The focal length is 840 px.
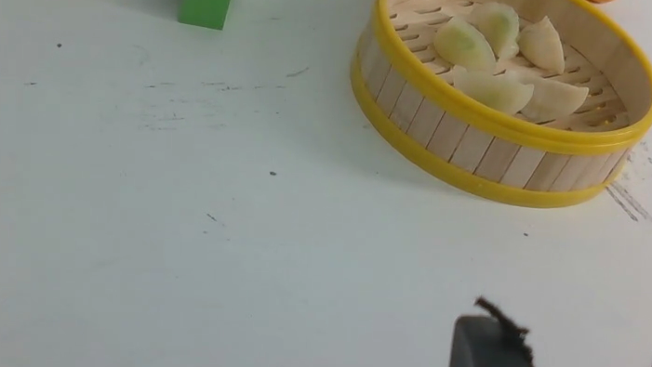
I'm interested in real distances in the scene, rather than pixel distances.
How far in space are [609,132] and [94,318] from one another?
362 millimetres

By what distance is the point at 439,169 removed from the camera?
23.59 inches

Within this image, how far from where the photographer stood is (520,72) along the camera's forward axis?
658 millimetres

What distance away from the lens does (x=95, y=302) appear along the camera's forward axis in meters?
0.440

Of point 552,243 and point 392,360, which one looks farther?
point 552,243

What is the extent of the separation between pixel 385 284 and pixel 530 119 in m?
0.199

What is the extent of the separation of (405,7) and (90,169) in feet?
0.994

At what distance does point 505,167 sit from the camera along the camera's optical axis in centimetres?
58.5

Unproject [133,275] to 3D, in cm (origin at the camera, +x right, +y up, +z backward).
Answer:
(-10.7, -5.1, -46.0)

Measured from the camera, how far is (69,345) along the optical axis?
0.418 metres

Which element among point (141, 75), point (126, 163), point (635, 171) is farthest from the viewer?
point (635, 171)

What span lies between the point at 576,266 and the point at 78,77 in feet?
1.177

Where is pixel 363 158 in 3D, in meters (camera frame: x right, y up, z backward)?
(0.026, 0.018, -0.591)

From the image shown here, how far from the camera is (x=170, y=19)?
0.640 meters

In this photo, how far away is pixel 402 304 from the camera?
0.506 m

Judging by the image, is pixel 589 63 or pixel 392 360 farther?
pixel 589 63

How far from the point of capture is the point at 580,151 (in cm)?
58.1

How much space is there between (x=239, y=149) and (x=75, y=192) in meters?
0.118

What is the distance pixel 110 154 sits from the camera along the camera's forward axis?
520mm

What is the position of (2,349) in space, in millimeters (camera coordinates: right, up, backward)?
(-159, -82, -405)

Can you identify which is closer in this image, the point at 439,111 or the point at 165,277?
the point at 165,277

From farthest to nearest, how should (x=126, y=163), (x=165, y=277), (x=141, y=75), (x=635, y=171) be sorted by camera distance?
(x=635, y=171)
(x=141, y=75)
(x=126, y=163)
(x=165, y=277)

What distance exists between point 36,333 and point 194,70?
0.827ft
